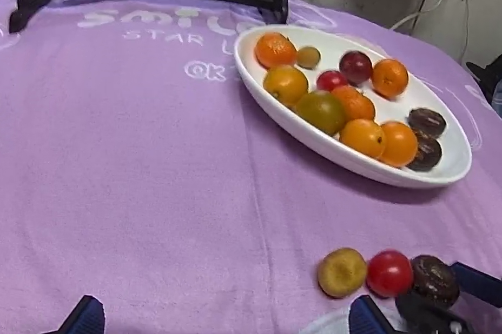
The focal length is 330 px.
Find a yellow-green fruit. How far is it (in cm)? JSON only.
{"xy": [343, 269], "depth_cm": 16.5}
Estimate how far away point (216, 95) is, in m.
0.271
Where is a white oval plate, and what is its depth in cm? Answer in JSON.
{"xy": [298, 34], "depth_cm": 34.5}
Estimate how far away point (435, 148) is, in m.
0.249
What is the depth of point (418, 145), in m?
0.246
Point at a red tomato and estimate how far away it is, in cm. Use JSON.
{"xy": [391, 274], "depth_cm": 17.1}
